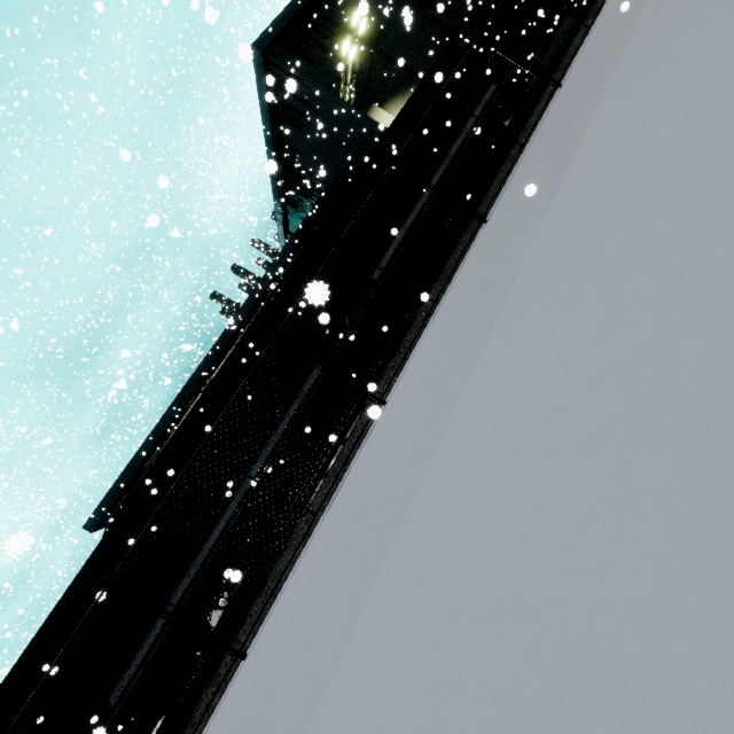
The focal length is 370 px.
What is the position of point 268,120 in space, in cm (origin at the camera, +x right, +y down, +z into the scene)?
(-709, -1778, 2653)

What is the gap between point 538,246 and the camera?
2326mm

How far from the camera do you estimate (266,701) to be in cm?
321

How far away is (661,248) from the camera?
1122mm

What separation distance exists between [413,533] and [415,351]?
4.86 metres

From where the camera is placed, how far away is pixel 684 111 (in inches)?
57.6

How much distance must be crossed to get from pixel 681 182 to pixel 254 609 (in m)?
7.31

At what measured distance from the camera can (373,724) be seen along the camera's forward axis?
1145 mm

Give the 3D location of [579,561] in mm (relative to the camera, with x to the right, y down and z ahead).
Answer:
(451, 412, 778)

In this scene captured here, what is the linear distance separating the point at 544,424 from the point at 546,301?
30.9 inches

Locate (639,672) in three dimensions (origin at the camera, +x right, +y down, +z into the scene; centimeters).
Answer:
(42, 48, 57)

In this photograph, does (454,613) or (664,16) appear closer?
(454,613)

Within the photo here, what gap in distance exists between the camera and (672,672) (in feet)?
1.75

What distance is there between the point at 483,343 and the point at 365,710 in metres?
3.05

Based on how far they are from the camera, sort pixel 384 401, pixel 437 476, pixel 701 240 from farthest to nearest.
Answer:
pixel 384 401 > pixel 437 476 > pixel 701 240

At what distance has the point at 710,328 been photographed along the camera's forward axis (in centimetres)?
80

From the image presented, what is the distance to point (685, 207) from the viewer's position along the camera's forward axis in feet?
3.69

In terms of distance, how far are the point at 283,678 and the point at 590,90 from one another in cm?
967

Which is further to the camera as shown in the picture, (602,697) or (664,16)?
(664,16)

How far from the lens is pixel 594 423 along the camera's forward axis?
966 mm

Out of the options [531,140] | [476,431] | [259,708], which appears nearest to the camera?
[476,431]

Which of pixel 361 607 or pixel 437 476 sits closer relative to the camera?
pixel 437 476

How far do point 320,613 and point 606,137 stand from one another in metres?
4.23
